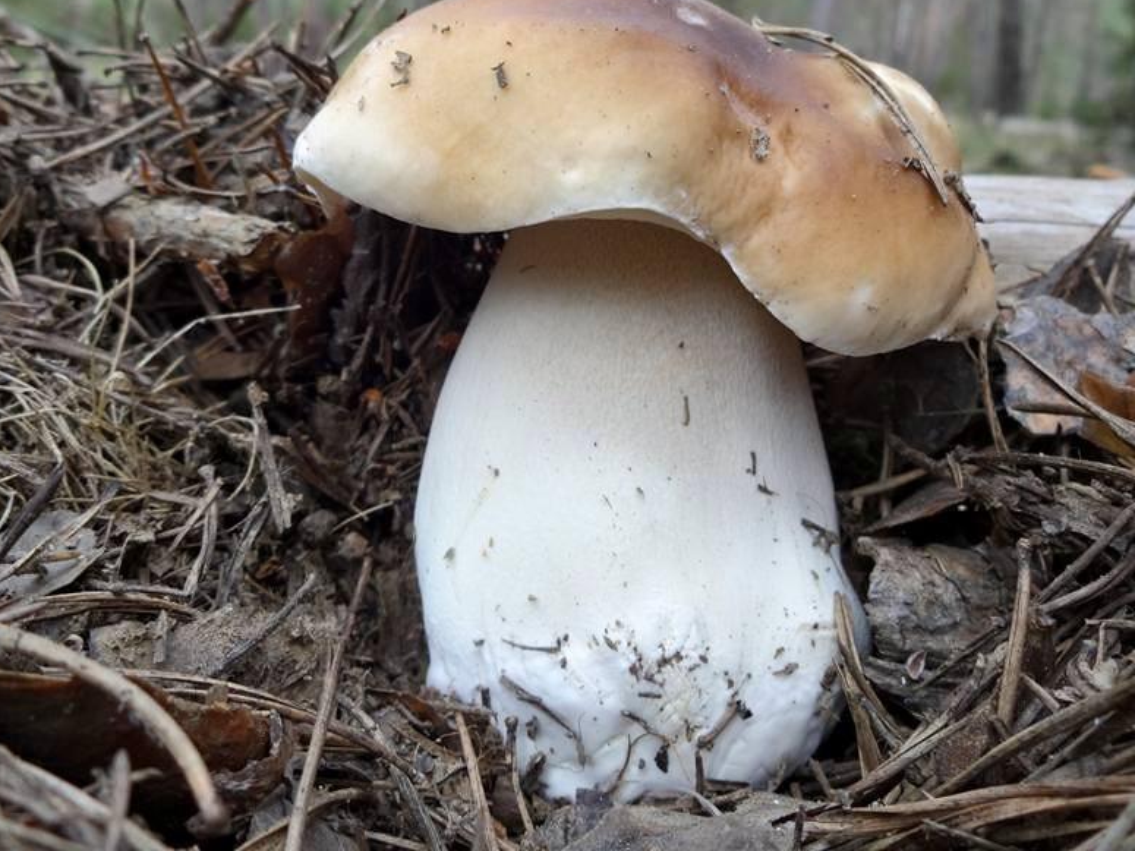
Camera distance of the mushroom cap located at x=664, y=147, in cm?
about 19.0 centimeters
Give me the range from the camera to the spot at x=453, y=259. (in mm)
about 265 millimeters
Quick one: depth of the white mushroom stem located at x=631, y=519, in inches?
about 8.4 inches
